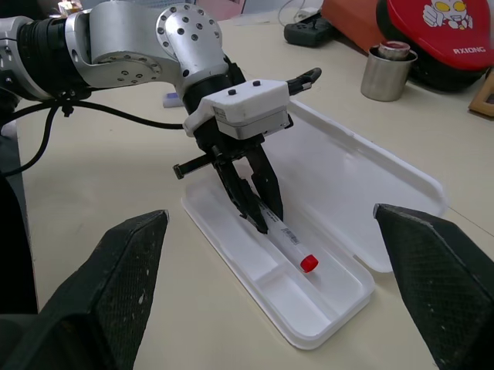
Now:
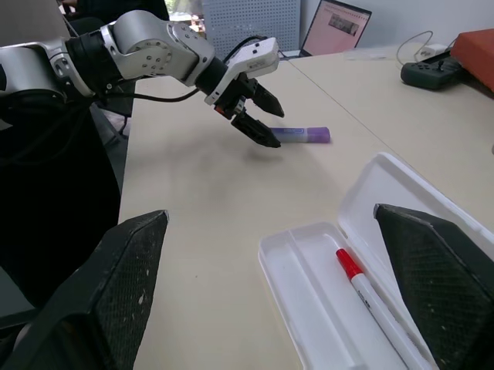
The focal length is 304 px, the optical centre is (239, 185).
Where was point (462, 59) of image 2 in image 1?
[331, 19]
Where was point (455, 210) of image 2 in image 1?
[333, 126]
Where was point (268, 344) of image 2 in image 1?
[207, 274]
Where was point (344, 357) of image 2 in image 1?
[272, 265]
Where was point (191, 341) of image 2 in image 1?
hidden
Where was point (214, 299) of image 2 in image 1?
hidden
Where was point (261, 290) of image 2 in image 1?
[192, 234]
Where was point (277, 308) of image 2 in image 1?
[210, 244]
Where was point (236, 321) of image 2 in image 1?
[175, 264]
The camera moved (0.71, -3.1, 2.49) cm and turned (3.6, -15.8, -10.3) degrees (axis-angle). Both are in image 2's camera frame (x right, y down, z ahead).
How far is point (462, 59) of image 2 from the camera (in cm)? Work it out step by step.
Same point in image 1: (331, 19)
Lens distortion: too large to triangulate
Estimated depth ≈ 60.4 cm
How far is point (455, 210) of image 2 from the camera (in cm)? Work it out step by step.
Same point in image 1: (333, 126)
Lens distortion: small
Without the rotation = (333, 126) rotated by (-3.6, 15.8, 10.3) degrees = (444, 167)
Parallax in y = 167 - 210 = -43 px
Pixels from centre = 167 - 185 = -18 px
Depth = (focal length * move down - pixels from centre * move ahead) / parallax = (304 * (-3.1) - (-18) * 2.49) / (-43) = (-942.4 - (-44.82)) / (-43) = -897.58 / (-43) = 20.9 cm
